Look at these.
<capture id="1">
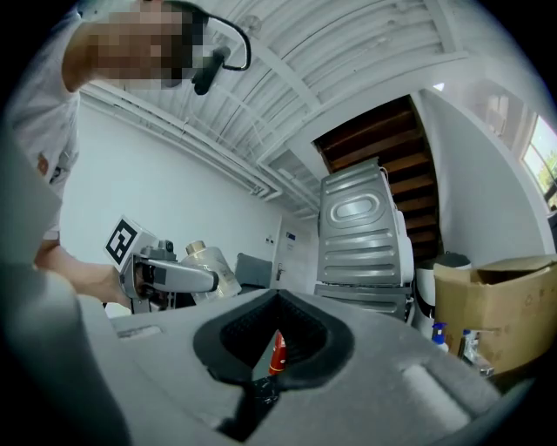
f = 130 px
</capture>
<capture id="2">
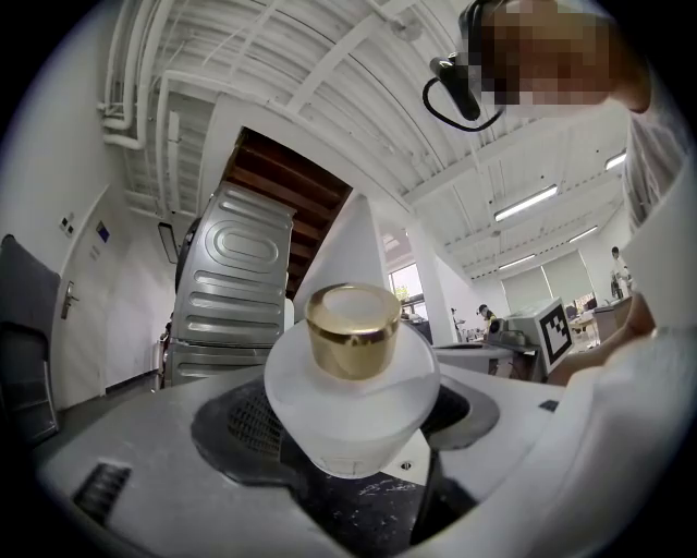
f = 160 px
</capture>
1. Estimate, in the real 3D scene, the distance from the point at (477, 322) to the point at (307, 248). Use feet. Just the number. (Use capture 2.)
21.3
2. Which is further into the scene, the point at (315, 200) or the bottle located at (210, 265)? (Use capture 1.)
point at (315, 200)
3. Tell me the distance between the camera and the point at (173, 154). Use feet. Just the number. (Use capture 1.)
5.1
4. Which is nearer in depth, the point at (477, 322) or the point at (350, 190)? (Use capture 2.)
point at (350, 190)
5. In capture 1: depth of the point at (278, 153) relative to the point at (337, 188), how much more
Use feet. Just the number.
2.5
